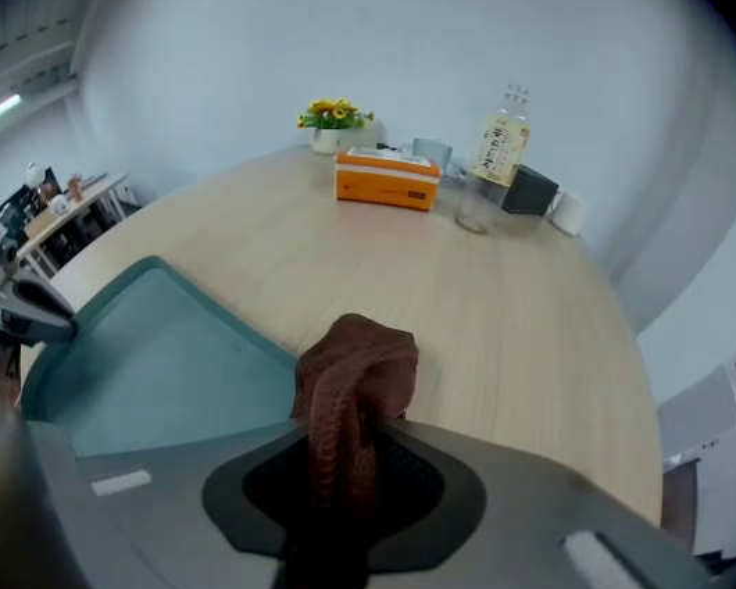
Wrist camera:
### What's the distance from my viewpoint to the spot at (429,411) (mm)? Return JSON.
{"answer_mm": 126}

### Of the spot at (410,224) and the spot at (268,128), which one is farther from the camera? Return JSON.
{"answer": "spot at (268,128)"}

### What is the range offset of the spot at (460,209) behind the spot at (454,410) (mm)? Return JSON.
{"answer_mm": 185}

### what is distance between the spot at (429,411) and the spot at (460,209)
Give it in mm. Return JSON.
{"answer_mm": 304}

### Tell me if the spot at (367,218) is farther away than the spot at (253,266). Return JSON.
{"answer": true}

